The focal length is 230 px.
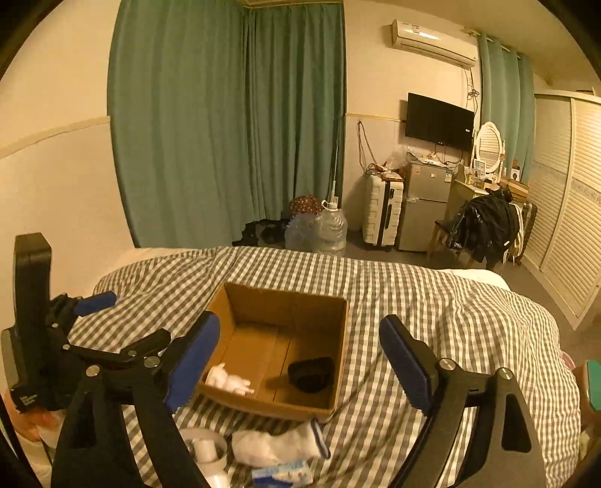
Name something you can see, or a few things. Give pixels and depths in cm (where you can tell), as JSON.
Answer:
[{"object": "dark cuff", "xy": [320, 439], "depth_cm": 21.2}, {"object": "blue-and-white packet", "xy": [285, 472]}]

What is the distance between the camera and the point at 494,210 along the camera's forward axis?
961 millimetres

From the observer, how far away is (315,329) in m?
0.419

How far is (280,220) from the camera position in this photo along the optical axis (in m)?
2.474

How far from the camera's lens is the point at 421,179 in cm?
164.1

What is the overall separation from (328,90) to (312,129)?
0.438 metres

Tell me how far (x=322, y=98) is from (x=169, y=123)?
4.897 feet

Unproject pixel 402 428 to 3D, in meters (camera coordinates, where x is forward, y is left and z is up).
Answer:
(0.218, -0.136, -0.235)

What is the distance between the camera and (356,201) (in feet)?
7.284

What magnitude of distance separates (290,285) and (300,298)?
0.506 feet

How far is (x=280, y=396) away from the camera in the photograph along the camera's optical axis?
329 mm

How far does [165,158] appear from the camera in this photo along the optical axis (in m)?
0.973

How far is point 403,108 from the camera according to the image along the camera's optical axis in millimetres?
1689

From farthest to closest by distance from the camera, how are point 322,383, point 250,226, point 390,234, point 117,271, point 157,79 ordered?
point 250,226 → point 390,234 → point 157,79 → point 117,271 → point 322,383

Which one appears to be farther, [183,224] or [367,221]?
[367,221]

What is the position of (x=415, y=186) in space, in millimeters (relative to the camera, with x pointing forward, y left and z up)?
(1672, -940, 538)

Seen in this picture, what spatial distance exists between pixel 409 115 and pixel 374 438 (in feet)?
7.418

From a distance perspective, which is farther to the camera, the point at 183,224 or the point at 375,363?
the point at 183,224
